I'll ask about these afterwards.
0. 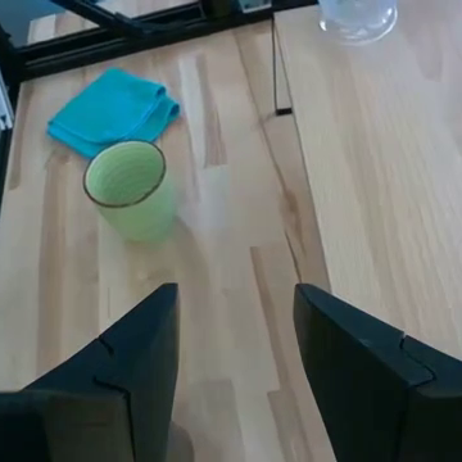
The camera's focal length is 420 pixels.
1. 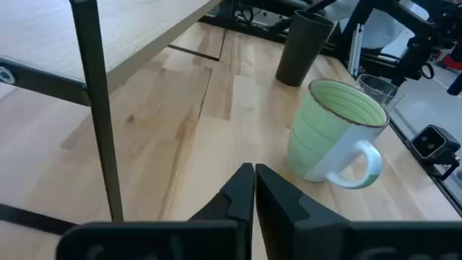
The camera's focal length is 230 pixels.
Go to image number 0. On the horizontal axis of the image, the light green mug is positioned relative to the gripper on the left.
